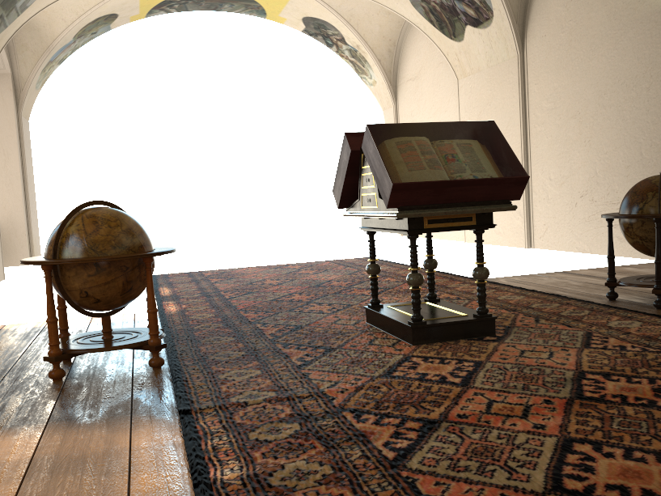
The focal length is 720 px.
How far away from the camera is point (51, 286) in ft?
19.1

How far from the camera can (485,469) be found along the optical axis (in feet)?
11.0

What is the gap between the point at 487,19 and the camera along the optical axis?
51.9 feet

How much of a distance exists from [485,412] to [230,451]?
1.50 m

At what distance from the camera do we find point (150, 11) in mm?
21826

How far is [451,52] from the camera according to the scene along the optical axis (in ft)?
59.1

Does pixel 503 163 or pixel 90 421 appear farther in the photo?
pixel 503 163

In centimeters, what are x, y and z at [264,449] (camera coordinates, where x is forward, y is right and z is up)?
(382, -35, -107)

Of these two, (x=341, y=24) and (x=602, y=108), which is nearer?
(x=602, y=108)

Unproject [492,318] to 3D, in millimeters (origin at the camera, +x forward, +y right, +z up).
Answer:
(6367, 1445, -629)

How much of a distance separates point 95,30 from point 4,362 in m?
16.7

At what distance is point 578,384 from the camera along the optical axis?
15.3 ft

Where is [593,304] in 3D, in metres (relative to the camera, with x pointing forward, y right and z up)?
(7.72, 2.86, -0.62)

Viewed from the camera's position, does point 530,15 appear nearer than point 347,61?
Yes

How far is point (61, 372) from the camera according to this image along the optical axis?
583 cm

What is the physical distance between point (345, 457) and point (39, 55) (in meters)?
19.0

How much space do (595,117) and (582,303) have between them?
6465 mm

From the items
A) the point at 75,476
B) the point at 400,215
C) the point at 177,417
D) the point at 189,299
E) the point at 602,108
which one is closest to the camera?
the point at 75,476

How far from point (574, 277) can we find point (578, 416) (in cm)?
665

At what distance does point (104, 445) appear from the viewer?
13.6 feet

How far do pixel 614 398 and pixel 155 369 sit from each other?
3.62m

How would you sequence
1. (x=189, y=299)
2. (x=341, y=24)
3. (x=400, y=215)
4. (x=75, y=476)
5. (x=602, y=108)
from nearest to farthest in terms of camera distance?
(x=75, y=476), (x=400, y=215), (x=189, y=299), (x=602, y=108), (x=341, y=24)

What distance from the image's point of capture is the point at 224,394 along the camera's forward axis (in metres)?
4.98
